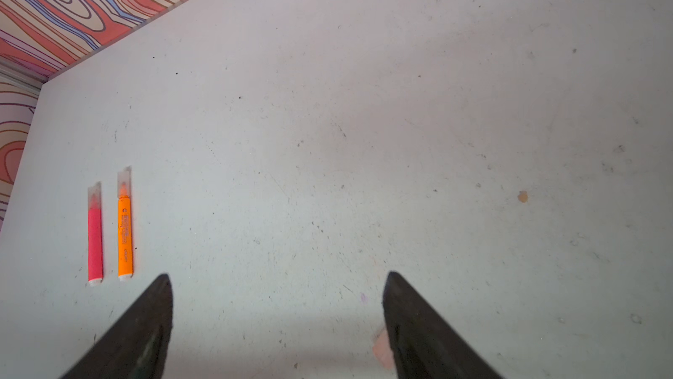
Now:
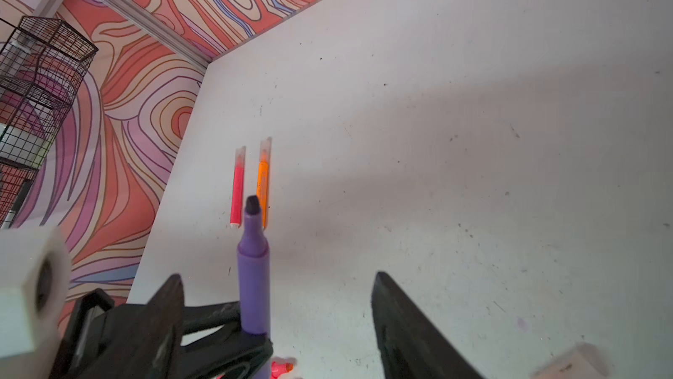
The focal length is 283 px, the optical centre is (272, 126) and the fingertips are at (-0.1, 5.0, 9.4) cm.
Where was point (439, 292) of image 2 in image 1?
[304, 290]
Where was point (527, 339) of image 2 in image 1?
[368, 309]
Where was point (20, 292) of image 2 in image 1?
out of view
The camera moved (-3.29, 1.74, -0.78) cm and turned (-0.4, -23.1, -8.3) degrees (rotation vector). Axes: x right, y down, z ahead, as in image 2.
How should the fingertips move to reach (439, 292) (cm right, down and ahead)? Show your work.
Same point in image 1: (304, 290)
Lens distortion: small
Without the rotation = (304, 290) rotated by (0.4, 23.1, 8.3) degrees = (403, 319)
Shift in x = 403 - 439 = -36 px
Pixels from centre = 403 - 272 = 131 px
Depth = (focal length × move right - pixels from centre × move ahead) / shift = (283 × (-3.29) - 131 × (-0.78)) / (-36) = (-931.07 - (-102.18)) / (-36) = -828.89 / (-36) = 23.0 cm
Right of the camera ≈ 13.6 cm
Down from the camera ≈ 12.6 cm
From the fingertips = (right, down, depth) - fingertips = (13.6, 12.6, 23.0) - (-0.1, 5.0, 9.4) = (13.7, 7.6, 13.6) cm
Between the fingers? no
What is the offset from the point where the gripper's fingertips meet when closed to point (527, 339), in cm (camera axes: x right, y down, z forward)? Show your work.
Same point in image 1: (368, 309)
Lens distortion: small
Without the rotation = (368, 309) rotated by (0.4, 23.1, 8.3) degrees = (485, 374)
Shift in x = 485 - 527 = -42 px
Pixels from centre = 485 - 272 = 213 px
Depth = (focal length × move right - pixels from centre × move ahead) / shift = (283 × (-3.29) - 213 × (-0.78)) / (-42) = (-931.07 - (-166.14)) / (-42) = -764.93 / (-42) = 18.2 cm
Right of the camera ≈ 16.5 cm
Down from the camera ≈ 12.8 cm
From the fingertips = (right, down, depth) - fingertips = (16.5, 12.8, 18.2) - (-0.1, 5.0, 9.4) = (16.6, 7.8, 8.8) cm
Between the fingers? no
